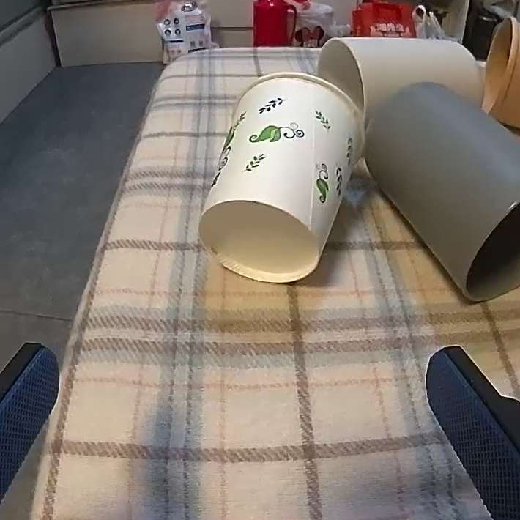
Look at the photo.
1. What does the white cup near 292,147 measure across? Use cm. Answer in JSON.
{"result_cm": 5.5}
2. What is the maximum extent of the white cup near 292,147? Use cm. Answer in JSON.
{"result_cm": 10.1}
3. Estimate, in the real 3D scene, the distance from the grey cup near 483,200 to the white cup near 292,147. Use cm. Answer in JSON.
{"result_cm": 8.2}
